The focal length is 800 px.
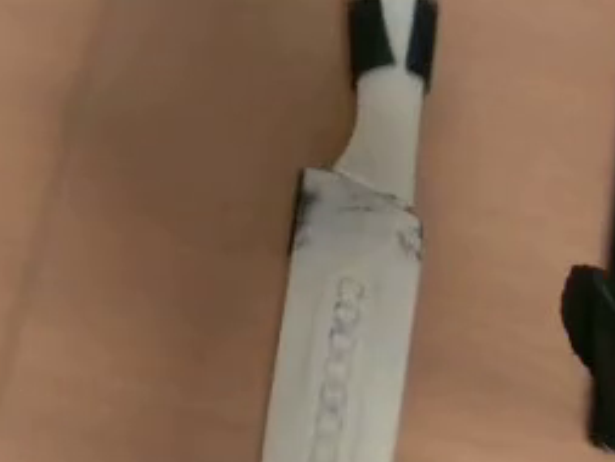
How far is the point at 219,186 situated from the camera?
1.000ft

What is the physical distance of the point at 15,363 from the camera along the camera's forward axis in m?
0.27

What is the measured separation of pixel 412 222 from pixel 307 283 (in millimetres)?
52

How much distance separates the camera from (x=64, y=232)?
11.40 inches

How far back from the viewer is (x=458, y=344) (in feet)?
0.98

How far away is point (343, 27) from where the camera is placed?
336mm

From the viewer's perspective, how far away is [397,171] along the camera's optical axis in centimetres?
31.6

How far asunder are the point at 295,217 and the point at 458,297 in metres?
0.07

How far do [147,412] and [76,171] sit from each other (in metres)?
0.10

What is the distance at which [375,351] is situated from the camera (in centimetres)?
28.9

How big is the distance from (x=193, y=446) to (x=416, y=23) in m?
0.19

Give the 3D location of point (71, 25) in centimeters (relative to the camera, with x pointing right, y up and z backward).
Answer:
(-9.5, 8.3, -31.9)

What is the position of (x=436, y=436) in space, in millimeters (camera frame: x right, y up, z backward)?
(46, -74, -286)

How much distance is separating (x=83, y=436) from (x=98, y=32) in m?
0.16

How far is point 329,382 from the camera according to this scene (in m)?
0.27

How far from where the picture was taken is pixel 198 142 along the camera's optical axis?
309 millimetres

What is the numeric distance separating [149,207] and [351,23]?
0.11 metres

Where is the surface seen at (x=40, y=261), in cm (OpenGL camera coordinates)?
(-9.9, -1.1, -28.5)
